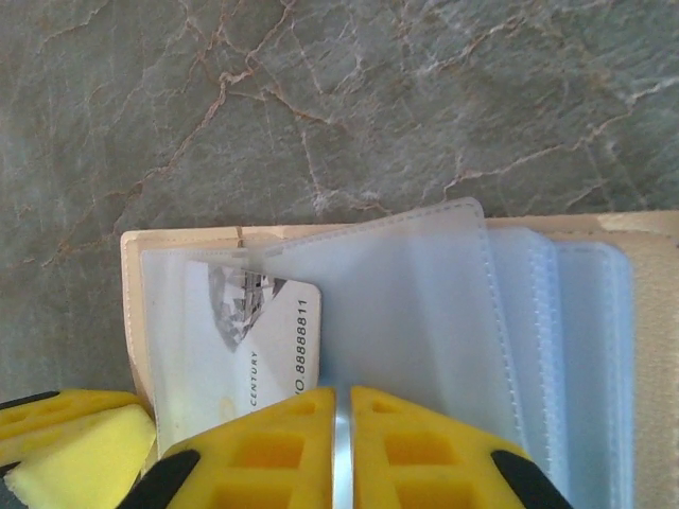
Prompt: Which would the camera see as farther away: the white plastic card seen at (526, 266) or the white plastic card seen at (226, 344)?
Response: white plastic card seen at (226, 344)

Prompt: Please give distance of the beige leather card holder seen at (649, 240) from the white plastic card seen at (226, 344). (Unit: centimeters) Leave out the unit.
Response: 9.9

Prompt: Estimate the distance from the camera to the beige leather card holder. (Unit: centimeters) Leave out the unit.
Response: 6.7

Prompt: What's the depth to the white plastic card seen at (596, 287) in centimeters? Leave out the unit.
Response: 6.8

